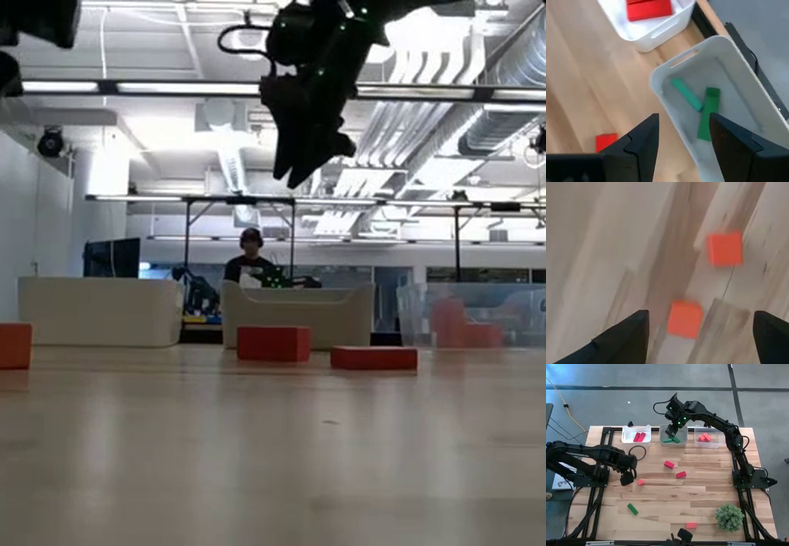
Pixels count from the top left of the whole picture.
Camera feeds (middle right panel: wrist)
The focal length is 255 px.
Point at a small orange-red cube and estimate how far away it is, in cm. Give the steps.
Location: (685, 318)
Edges: (669, 316), (701, 322)
Size in pixels = sqrt((701 - 669)^2 + (322 - 316)^2) = 33 px
Physical size ≈ 3.2 cm
Distance = focal length * physical size / size in pixels = 255 * 3.2 / 33 = 24.7 cm
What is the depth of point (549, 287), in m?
0.271
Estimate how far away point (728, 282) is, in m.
0.275
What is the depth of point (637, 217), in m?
0.263
